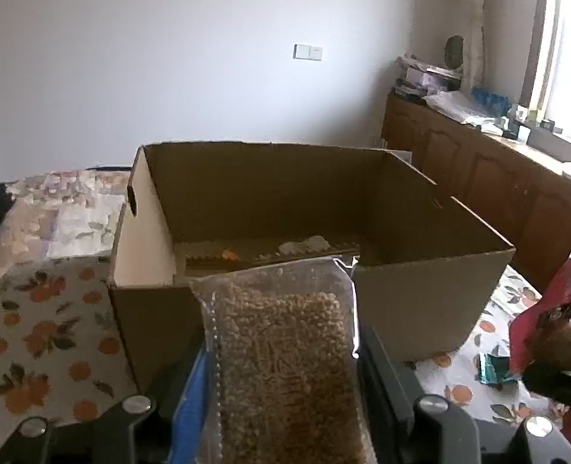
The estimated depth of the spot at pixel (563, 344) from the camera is 154 mm.
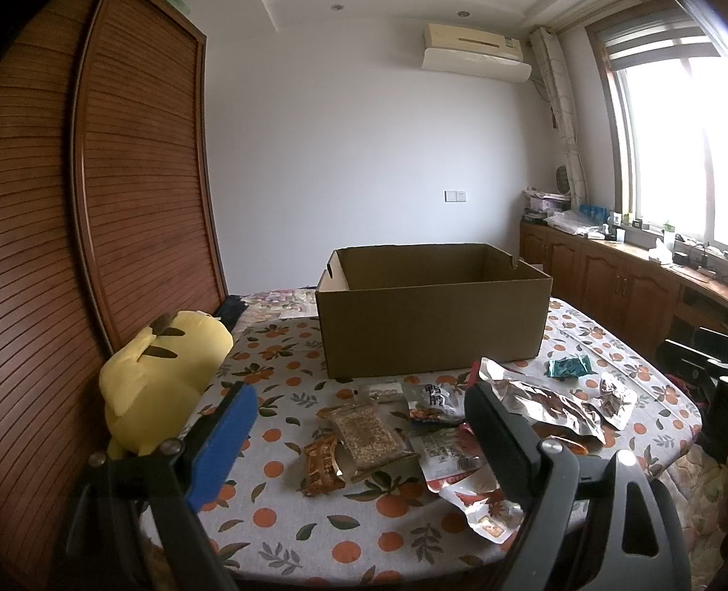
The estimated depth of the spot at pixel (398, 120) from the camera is 1875 mm.
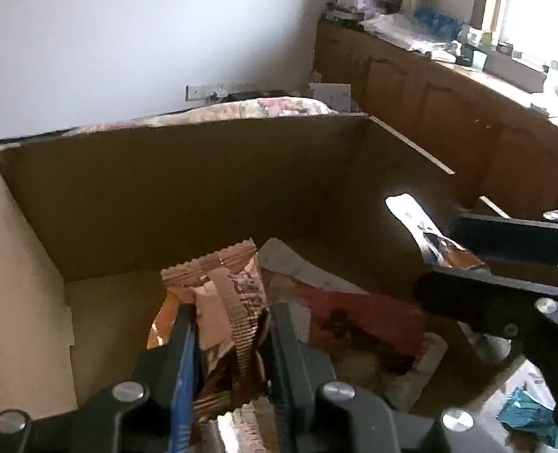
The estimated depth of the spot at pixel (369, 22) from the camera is 1691 mm.
